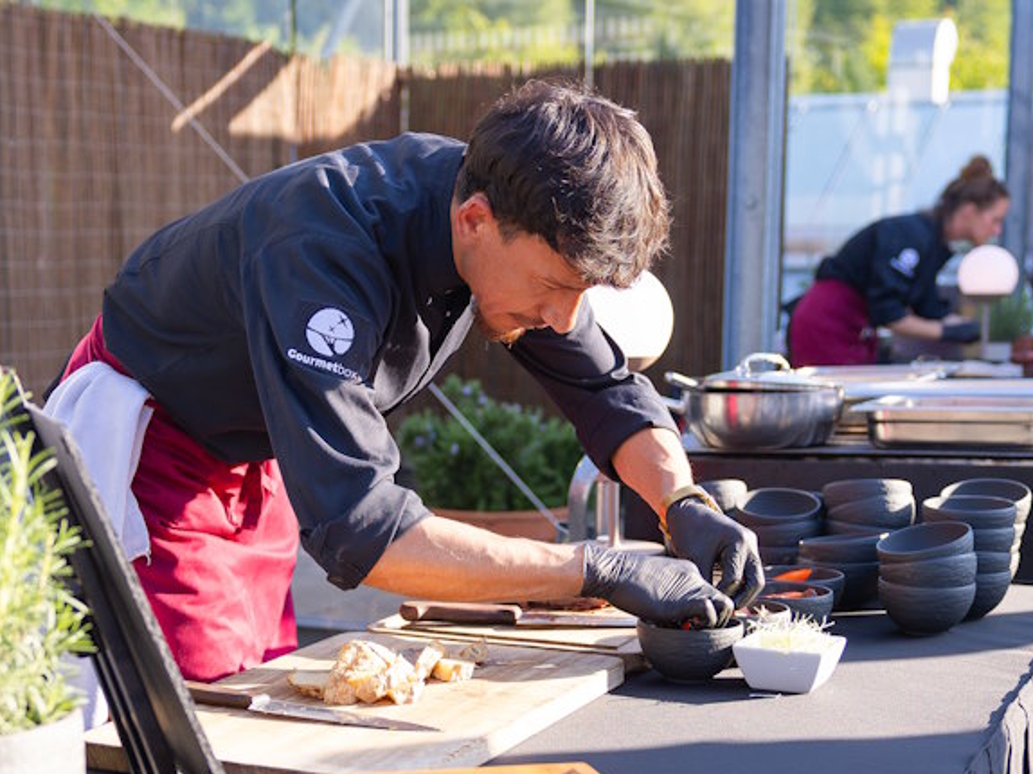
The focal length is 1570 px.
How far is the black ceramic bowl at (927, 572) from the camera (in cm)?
179.6
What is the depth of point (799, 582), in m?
1.861
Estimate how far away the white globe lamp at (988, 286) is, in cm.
369.9
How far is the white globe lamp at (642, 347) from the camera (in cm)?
219.3
